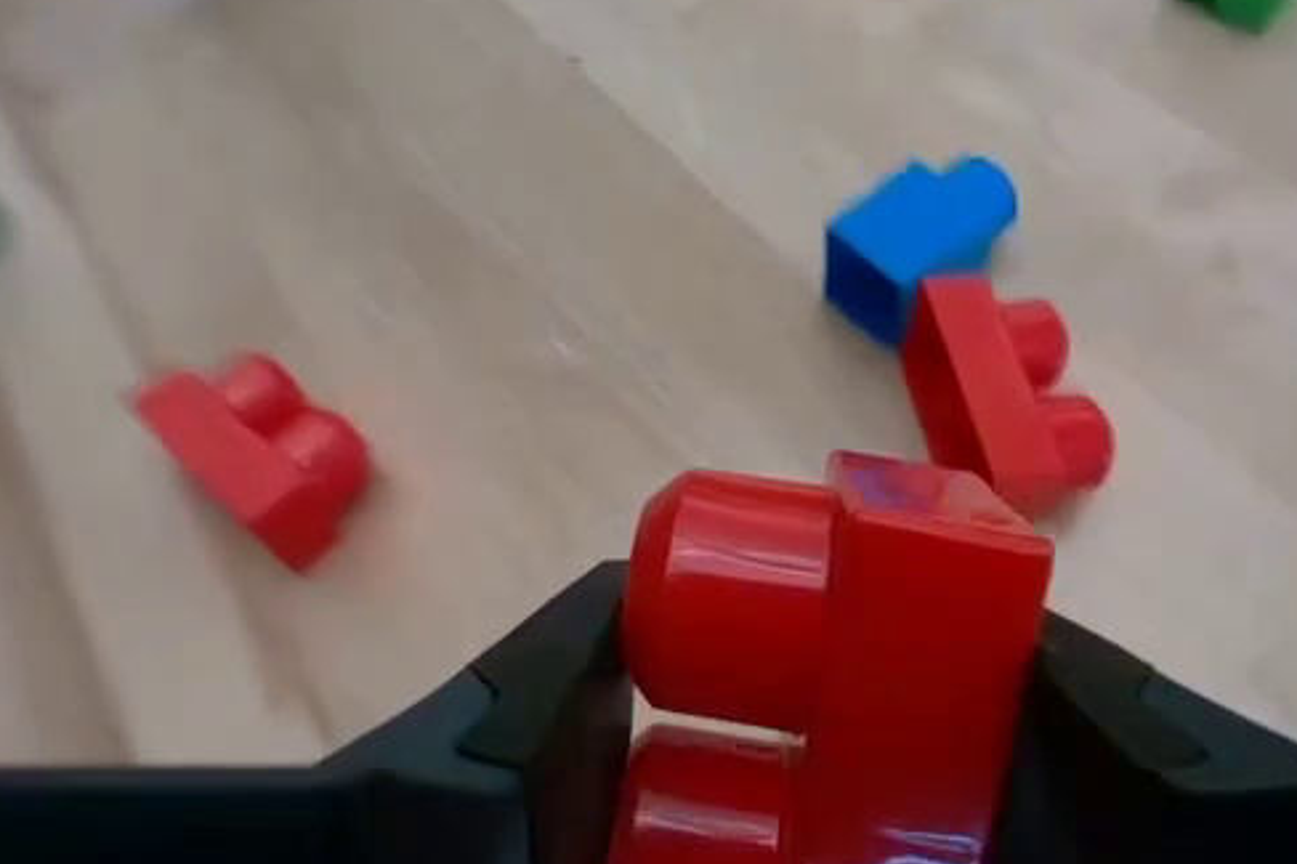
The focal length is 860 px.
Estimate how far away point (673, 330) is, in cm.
27.5
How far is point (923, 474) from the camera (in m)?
0.101
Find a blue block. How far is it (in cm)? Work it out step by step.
Location: (920, 229)
Edges: (835, 308), (993, 165)
Size in the image = sqrt((993 - 835)**2 + (308 - 165)**2) = 213 px
Actual size ~ 6.2 cm
Distance = focal length * actual size / size in the image = 860 * 6.2 / 213 = 25.0 cm
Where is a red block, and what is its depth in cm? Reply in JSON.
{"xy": [277, 455], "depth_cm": 23.2}
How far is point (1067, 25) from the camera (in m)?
0.324
